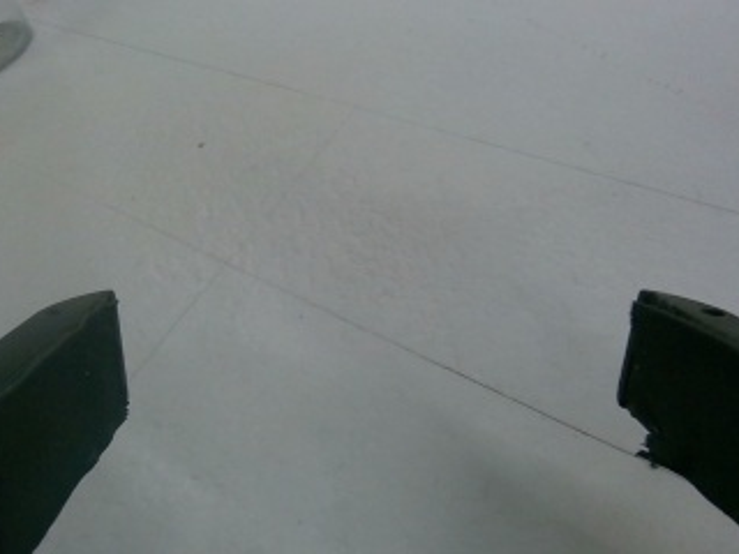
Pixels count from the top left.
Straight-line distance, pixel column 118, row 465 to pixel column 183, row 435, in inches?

0.8 in.

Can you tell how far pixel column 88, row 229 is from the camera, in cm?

19.1 cm.

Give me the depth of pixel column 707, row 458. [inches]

3.2 in.

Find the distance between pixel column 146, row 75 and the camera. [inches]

9.7 in.

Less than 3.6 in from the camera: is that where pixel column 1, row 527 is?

Yes.

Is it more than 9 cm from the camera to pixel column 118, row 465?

Yes.

